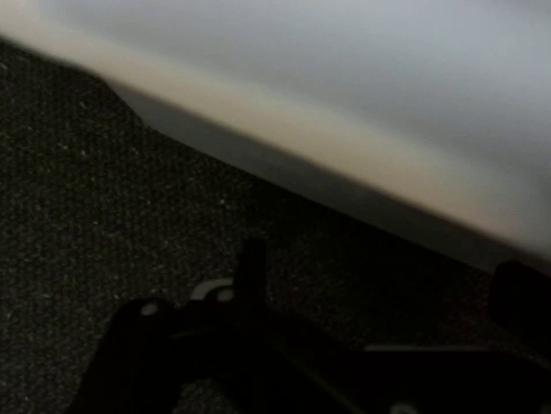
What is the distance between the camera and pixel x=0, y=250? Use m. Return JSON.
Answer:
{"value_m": 0.179}
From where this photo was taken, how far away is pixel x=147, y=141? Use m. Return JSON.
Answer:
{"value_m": 0.192}
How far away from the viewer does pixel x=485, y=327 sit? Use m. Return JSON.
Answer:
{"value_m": 0.169}
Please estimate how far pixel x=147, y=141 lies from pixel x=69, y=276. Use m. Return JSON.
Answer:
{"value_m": 0.065}
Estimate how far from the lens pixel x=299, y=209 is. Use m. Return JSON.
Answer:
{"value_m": 0.183}
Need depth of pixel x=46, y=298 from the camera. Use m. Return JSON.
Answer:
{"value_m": 0.174}
